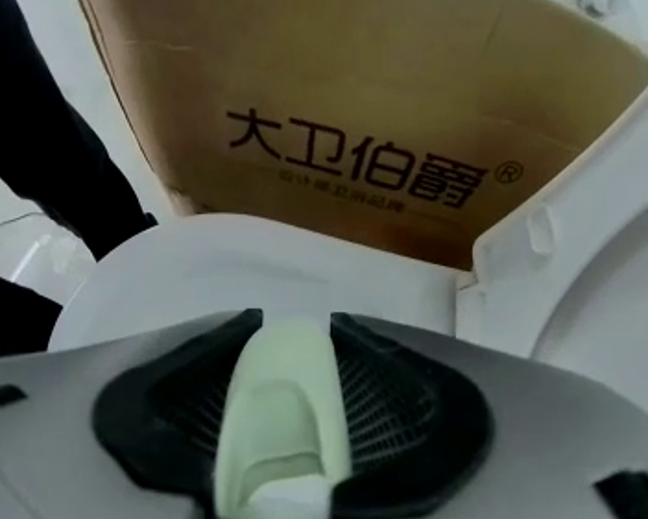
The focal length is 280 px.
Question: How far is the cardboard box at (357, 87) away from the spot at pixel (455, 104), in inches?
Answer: 4.0 inches

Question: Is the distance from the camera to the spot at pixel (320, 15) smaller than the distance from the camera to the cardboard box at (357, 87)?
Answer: yes

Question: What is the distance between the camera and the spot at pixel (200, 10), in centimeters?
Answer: 19.0 centimeters

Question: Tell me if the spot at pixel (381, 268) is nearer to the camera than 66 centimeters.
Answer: yes

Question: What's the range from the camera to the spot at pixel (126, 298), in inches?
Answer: 10.5 inches

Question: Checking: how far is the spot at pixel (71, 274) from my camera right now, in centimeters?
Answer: 64.0 centimeters

